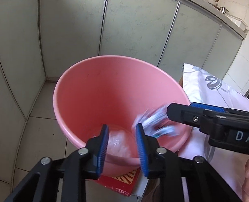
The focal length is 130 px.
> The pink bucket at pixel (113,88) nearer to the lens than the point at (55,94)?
No
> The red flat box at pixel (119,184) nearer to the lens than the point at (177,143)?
No
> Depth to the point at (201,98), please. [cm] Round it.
Approximately 22 cm
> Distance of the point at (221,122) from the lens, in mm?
Approximately 63 mm
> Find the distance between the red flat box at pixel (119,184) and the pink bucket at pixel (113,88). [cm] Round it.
Approximately 26 cm
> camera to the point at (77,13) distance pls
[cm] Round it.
Approximately 51 cm
